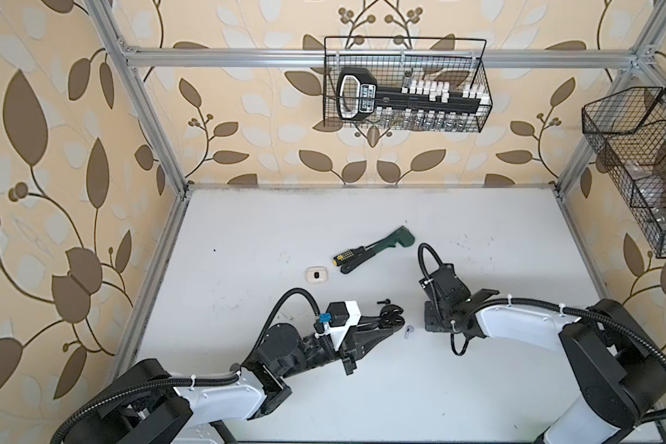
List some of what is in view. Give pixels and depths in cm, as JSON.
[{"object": "beige earbud charging case", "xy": [313, 275], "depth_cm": 100.4}, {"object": "black socket set holder", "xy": [359, 96], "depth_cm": 84.9}, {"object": "green rivet gun tool", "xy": [348, 260], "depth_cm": 104.1}]
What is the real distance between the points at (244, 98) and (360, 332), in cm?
66.6
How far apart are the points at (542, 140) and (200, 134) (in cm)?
96.1
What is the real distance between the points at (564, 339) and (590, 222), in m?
0.823
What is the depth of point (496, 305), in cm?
63.7
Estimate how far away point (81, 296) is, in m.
0.829
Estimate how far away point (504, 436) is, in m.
0.798
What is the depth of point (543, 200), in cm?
120.1
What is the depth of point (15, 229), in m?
0.664
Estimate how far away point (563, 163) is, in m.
1.191
